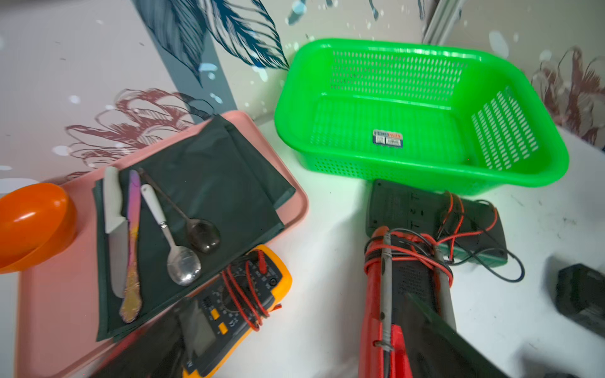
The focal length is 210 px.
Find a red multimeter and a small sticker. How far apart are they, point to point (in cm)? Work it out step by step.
Red multimeter: at (370, 311), depth: about 20.2 cm
Small sticker: at (388, 138), depth: about 39.9 cm
Difference in the image plane: about 21.9 cm
Depth difference = 39.9 - 20.2 = 19.7 cm
Total distance = sqrt(difference in the image plane^2 + depth difference^2) = sqrt(21.9^2 + 19.7^2) = 29.5 cm
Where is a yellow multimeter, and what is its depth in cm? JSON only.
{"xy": [235, 294], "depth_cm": 22.9}
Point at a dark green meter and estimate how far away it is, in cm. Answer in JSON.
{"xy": [409, 209], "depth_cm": 29.8}
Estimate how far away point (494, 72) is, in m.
0.353
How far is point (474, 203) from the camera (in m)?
0.298
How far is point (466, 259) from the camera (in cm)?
26.0
